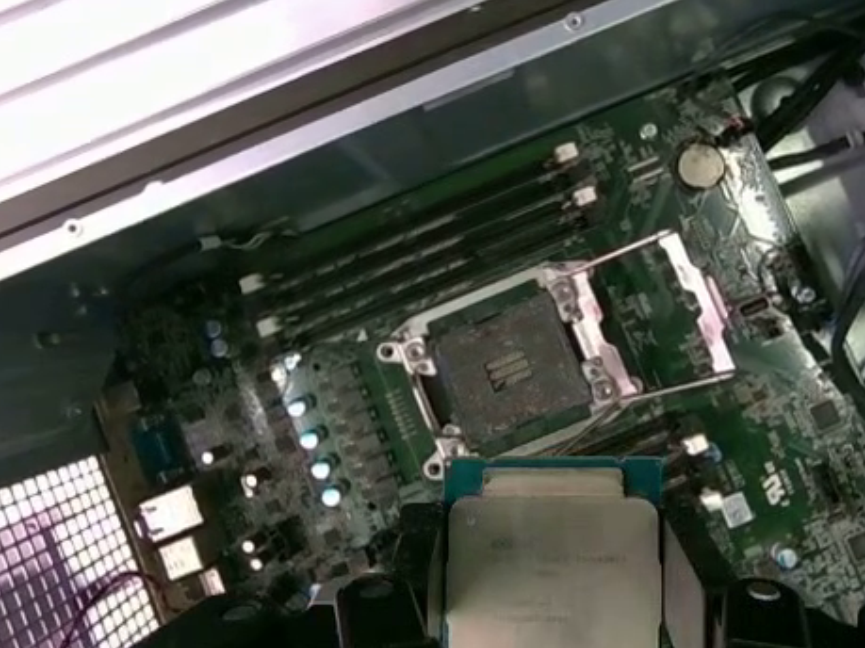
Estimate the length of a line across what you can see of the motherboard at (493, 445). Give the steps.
Actual span ≈ 27.3 cm
Opposite edges: (196, 547), (800, 341)
Apparent span = sqrt((800 - 196)^2 + (547 - 341)^2) = 638 px
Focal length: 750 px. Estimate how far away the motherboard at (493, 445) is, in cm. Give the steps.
Distance from the camera = focal length * actual span / apparent span = 750 * 27.3 / 638 = 32.1 cm
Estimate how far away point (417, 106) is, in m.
0.191
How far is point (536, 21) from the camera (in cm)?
19.0
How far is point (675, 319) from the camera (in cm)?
33.2
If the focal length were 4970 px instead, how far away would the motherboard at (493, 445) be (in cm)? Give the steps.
Distance from the camera = focal length * actual span / apparent span = 4970 * 27.3 / 638 = 212.7 cm
